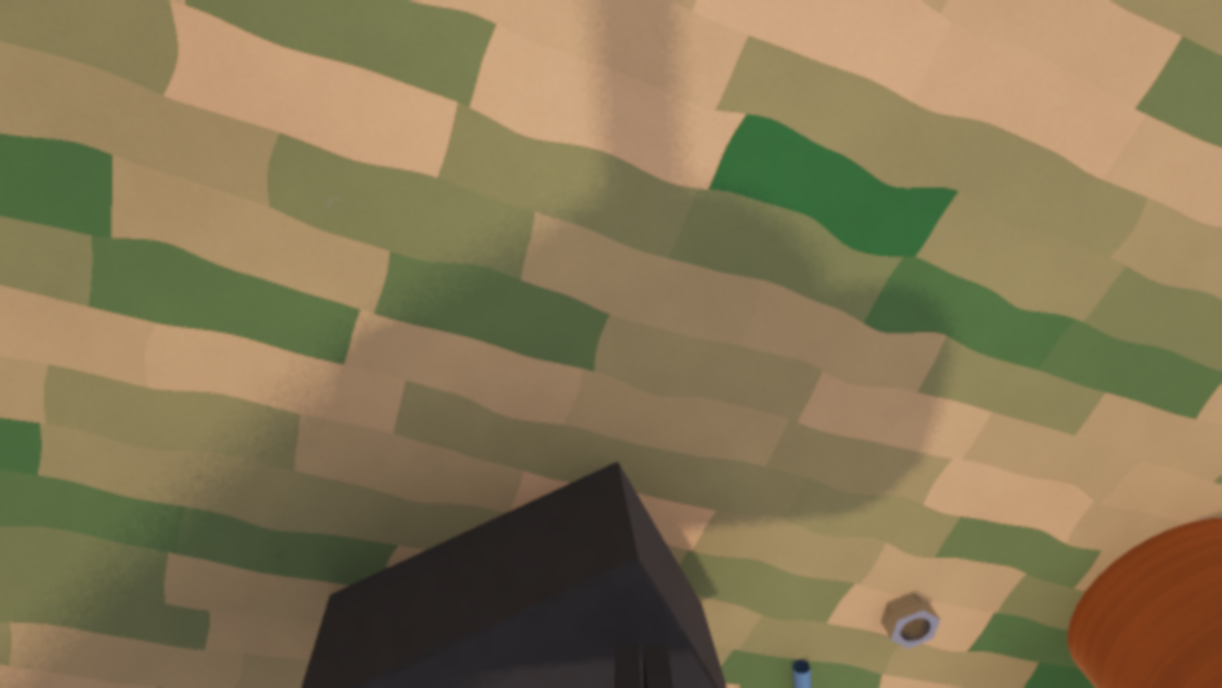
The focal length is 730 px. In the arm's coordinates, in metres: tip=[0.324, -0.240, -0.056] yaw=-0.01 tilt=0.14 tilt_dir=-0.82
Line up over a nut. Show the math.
Nut: pixel (911, 627)
Where the gripper would land: (635, 632)
Error right in the image: about 0.085 m
Error up in the image: about -0.044 m
Image right, in the arm's axes = (cos(yaw), sin(yaw)) = (cos(-0.01), sin(-0.01)) = (1.000, -0.010)
Image up, in the arm's axes = (-sin(yaw), cos(yaw)) = (0.010, 1.000)
Move = error right * image right + error up * image up = 0.085 * (1.000, -0.010) + (-0.044) * (0.010, 1.000) = (0.085, -0.045) m
New position = tip + move = (0.324, -0.240) + (0.085, -0.045) = (0.409, -0.285) m
Length of the move = sqrt(0.085^2 + (-0.045)^2) = 0.096 m
Lined up to begin with (within 0.02 m)? 0.096 >= 0.02, so no
